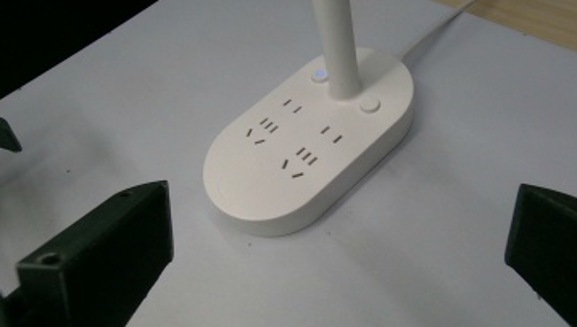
Prompt: Nearer to camera: the spot at pixel (x=500, y=302), or the spot at pixel (x=319, y=107)? Answer in JSON.
Response: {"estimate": "spot at pixel (x=500, y=302)"}

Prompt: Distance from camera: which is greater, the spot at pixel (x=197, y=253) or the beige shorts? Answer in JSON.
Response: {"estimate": null}

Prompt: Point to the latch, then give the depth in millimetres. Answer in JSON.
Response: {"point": null, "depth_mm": null}

Prompt: dist the spot at pixel (x=321, y=179) to the spot at pixel (x=376, y=129) in millimetres? No need to be exact. Answer in JSON.
Response: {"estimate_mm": 53}

Prompt: At which pixel can you see the wooden strip, and how far away, in millimetres? Answer in JSON.
Response: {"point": [526, 13], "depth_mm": 328}

